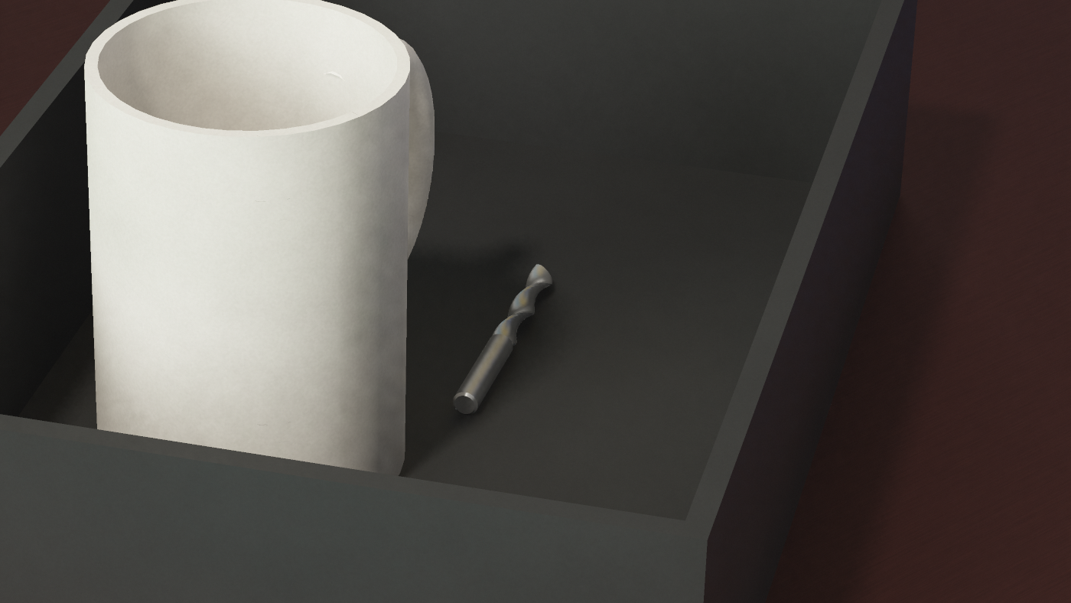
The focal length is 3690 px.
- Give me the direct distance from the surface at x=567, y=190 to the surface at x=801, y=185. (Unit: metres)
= 0.066
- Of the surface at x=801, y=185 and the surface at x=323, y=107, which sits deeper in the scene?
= surface at x=801, y=185
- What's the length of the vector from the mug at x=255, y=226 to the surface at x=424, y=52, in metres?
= 0.223
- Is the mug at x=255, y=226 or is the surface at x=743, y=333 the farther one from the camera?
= surface at x=743, y=333
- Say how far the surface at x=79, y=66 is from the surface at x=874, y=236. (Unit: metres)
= 0.219
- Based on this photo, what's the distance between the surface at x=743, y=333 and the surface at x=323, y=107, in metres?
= 0.138
